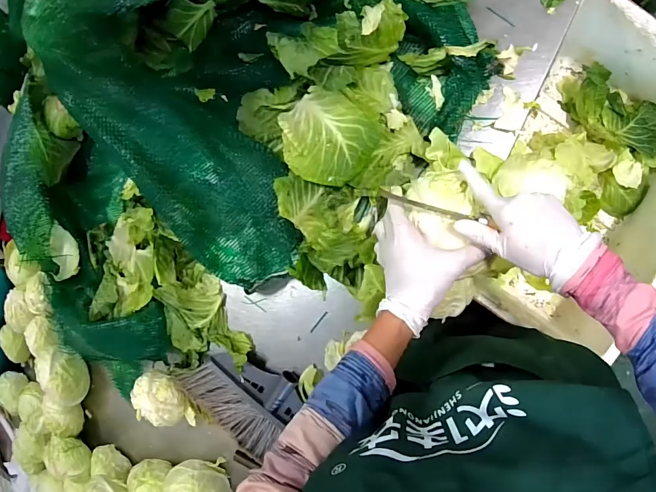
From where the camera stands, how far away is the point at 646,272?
1.873ft

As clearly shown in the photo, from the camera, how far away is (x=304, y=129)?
22.06 inches

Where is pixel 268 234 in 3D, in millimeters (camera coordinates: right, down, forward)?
(-86, -16, 583)

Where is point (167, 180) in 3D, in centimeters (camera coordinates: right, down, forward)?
(-23.4, -8.9, 55.0)

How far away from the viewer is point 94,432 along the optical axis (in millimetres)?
801

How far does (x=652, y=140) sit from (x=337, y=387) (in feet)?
3.138

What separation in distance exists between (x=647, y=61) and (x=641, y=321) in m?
0.707

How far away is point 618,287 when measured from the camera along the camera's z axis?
29.0 cm

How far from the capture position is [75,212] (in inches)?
30.71

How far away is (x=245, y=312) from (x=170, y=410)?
23.2cm

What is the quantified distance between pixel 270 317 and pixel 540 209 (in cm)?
43.6

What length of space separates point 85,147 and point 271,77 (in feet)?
1.624

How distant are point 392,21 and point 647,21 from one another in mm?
539

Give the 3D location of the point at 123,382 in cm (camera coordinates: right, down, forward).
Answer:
(-44.6, 28.1, 75.2)

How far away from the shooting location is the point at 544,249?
33.9 cm

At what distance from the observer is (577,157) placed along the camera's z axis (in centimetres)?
78.7

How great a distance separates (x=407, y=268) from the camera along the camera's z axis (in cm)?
39.8

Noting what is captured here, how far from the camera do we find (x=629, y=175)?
74.6 centimetres
